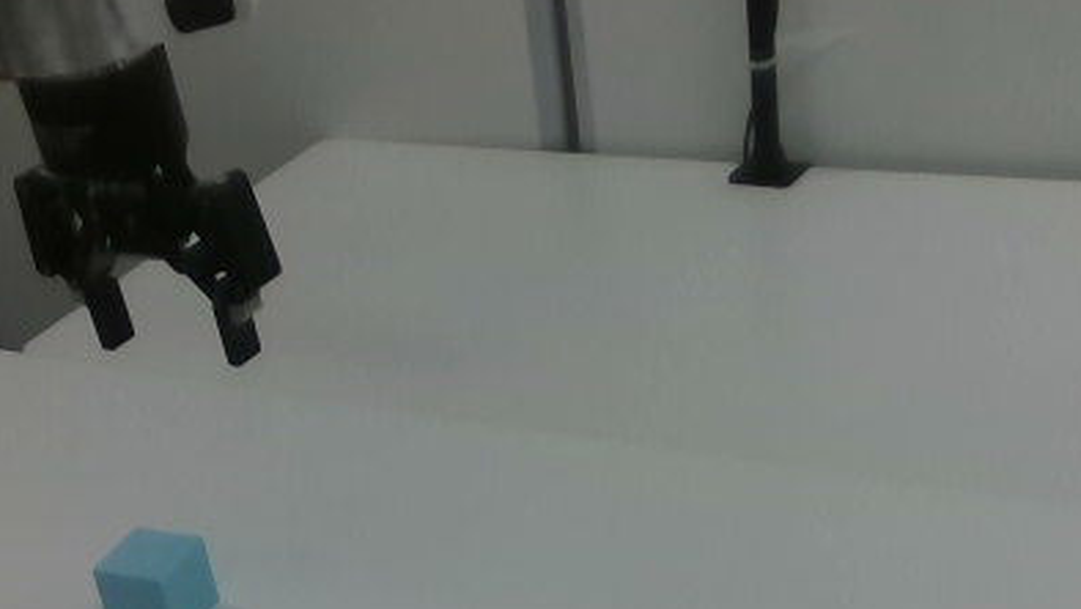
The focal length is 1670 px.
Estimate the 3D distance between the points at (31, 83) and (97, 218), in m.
0.07
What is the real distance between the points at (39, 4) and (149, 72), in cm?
6.3
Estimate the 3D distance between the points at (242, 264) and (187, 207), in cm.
4.9
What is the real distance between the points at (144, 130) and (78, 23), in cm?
6.2
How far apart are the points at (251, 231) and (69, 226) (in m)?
0.13
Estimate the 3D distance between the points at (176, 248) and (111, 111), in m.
0.08
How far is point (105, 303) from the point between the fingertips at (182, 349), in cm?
5.1
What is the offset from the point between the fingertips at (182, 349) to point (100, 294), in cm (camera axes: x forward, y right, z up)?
0.0, -4.6, 3.0
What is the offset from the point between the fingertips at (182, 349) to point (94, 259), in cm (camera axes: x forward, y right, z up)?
-2.7, -4.2, 4.6
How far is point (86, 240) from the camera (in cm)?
88.4
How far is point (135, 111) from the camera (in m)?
0.82
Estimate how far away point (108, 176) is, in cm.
82.9
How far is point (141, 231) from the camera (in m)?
0.86
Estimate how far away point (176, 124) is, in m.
0.84
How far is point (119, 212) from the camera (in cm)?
86.8
